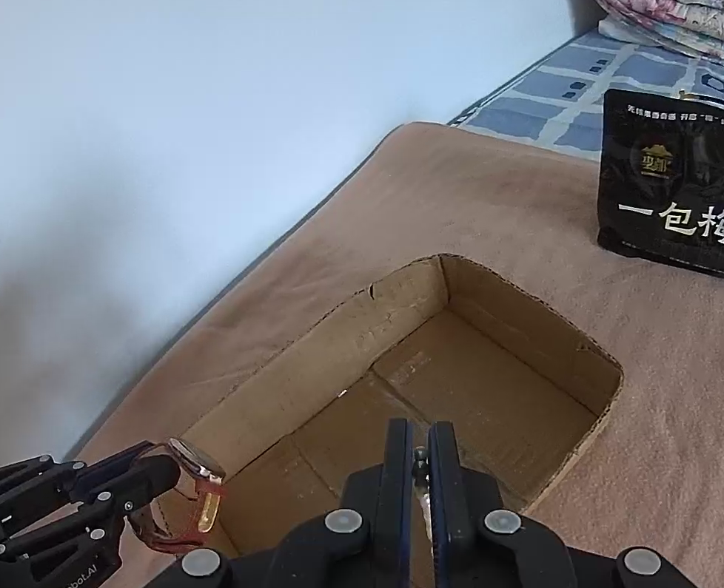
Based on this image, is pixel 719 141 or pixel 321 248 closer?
pixel 719 141

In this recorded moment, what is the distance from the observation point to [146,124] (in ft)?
1.155

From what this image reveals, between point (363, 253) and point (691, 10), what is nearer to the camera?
point (363, 253)

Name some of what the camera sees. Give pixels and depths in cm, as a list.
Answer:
- pink blanket (704, 391): 25.1 cm

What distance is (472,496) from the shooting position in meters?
0.086

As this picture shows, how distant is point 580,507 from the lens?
23.2 centimetres

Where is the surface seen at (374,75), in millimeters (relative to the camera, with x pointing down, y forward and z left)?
(-270, 517, -11)

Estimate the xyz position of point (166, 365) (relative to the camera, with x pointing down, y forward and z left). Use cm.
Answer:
(6.6, 40.4, 18.9)

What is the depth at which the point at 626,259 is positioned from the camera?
35.5 cm

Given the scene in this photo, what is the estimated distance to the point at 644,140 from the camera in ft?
0.957

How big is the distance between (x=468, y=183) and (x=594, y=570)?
457mm

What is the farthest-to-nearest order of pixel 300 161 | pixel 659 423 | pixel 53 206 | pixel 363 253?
pixel 300 161, pixel 363 253, pixel 53 206, pixel 659 423

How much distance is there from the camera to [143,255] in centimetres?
39.6

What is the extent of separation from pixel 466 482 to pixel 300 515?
219 millimetres

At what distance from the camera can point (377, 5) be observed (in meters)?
0.474

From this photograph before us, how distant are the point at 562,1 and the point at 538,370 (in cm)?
89.6

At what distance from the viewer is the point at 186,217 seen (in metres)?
0.416

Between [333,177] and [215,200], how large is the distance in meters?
0.157
